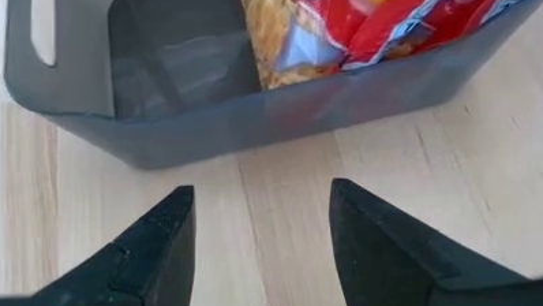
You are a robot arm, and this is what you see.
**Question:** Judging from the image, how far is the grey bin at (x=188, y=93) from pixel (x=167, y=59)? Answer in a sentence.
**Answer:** The distance of the grey bin at (x=188, y=93) from pixel (x=167, y=59) is about 26 mm.

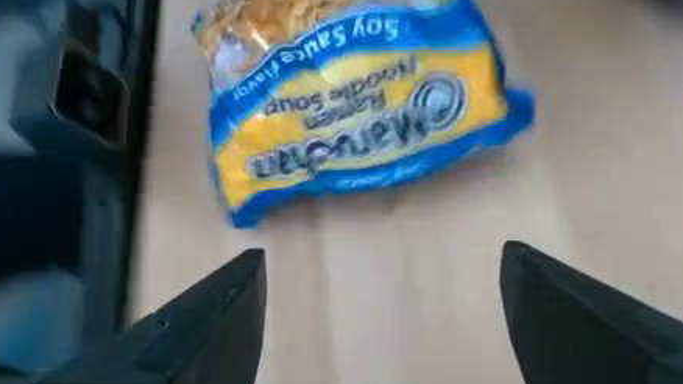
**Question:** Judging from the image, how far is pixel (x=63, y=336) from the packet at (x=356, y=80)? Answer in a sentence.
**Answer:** The distance of pixel (x=63, y=336) from the packet at (x=356, y=80) is about 168 mm.

